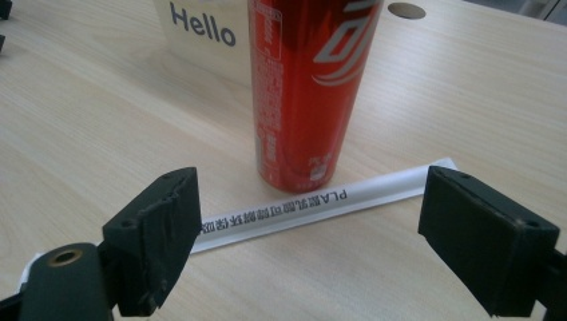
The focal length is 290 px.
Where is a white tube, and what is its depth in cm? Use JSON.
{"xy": [230, 228], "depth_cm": 17.3}
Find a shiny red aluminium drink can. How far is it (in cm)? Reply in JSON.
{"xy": [312, 35], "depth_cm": 11.2}
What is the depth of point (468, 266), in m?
0.074
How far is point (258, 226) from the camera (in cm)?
17.9
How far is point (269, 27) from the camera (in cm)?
11.5
